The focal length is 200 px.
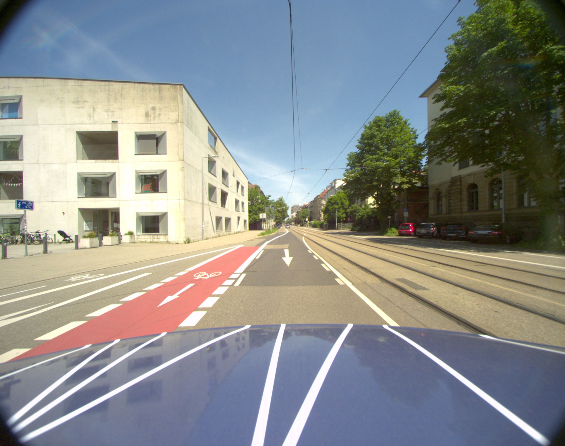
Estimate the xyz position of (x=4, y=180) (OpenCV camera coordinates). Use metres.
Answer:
(-24.77, -3.94, 17.64)

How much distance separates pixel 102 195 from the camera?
19249mm

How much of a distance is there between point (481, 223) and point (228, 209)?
29.9 meters

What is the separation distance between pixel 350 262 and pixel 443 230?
1275cm

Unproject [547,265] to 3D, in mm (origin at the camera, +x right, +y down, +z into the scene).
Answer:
(10357, 1593, 7775)

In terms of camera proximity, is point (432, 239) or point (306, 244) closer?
point (306, 244)

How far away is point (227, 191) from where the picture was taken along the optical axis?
96.1 feet

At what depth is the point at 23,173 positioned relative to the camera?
16994 millimetres

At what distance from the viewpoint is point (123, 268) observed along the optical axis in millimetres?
8659

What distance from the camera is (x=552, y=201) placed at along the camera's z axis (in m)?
10.3

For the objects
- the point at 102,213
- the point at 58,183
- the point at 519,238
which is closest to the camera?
the point at 519,238

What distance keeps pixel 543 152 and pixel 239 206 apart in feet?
114

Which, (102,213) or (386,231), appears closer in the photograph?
(102,213)

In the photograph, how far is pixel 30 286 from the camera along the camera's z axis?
605 centimetres

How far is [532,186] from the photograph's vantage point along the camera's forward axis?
10758 mm

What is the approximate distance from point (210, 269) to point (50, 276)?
5575 mm

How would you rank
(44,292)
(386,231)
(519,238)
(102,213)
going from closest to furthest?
(44,292) → (519,238) → (102,213) → (386,231)

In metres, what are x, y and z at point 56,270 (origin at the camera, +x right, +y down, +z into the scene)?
(-9.15, 1.81, 8.00)

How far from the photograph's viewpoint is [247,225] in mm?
44869

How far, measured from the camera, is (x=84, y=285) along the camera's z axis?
6.02 metres

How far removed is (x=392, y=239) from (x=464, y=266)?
15.5 m

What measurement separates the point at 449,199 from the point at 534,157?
644 inches

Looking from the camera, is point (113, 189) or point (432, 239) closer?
point (113, 189)
